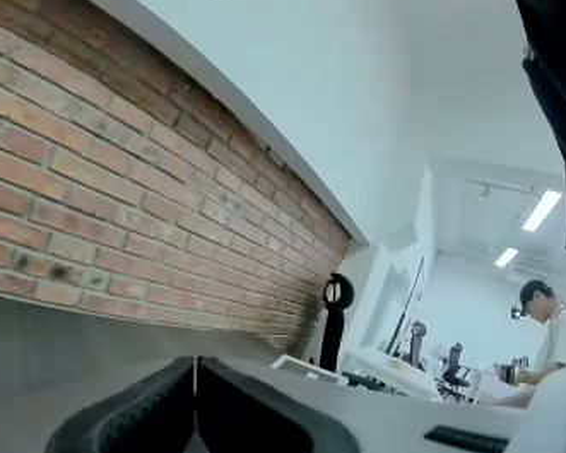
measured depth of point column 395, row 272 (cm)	263
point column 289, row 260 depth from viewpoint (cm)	121
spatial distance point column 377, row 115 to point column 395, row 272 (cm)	171
